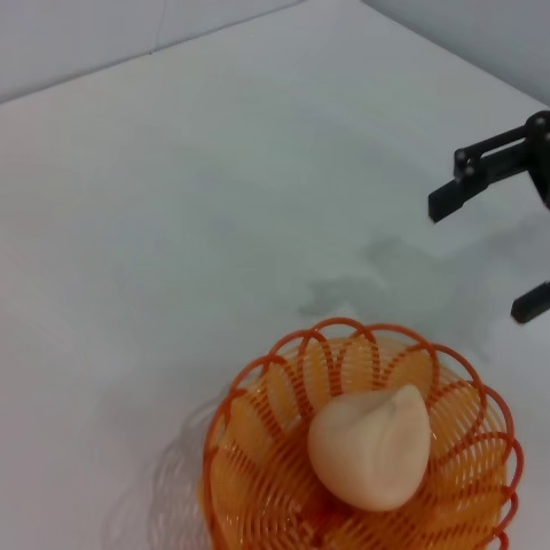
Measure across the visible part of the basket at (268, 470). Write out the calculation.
Real span ≈ 17.7 cm
Edges: (207, 433), (515, 433)
Apparent span = 515 - 207 = 308 px
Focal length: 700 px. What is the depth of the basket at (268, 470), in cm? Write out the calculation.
Depth = focal length · real span / apparent span = 700 · 17.7 / 308 = 40.2 cm
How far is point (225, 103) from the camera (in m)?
0.62
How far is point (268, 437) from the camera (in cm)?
39.5
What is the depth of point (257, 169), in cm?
56.9
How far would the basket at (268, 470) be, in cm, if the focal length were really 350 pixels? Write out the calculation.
Depth = focal length · real span / apparent span = 350 · 17.7 / 308 = 20.1 cm
